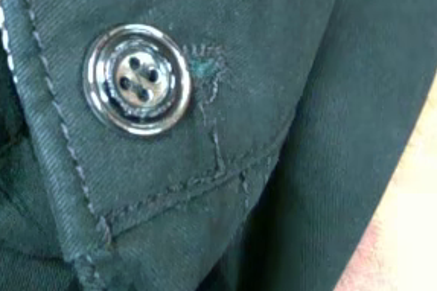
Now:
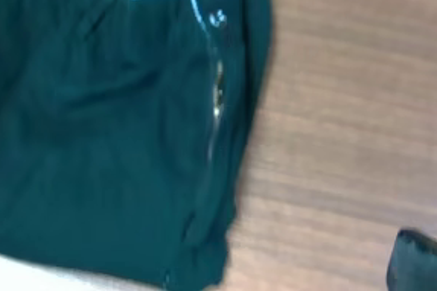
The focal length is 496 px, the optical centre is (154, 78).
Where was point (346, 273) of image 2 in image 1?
out of view
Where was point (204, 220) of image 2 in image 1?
out of view
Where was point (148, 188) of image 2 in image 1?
out of view
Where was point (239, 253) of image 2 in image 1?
out of view
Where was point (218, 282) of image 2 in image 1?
out of view
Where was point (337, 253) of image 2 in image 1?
out of view
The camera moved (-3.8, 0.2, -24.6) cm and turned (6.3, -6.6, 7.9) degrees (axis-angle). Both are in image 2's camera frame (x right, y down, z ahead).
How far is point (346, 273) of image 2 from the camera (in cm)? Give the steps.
Same point in image 1: out of view, so can't triangulate
Estimated depth: about 32.4 cm
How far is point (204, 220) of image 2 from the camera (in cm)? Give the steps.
Same point in image 1: out of view, so can't triangulate
Estimated depth: about 30.2 cm
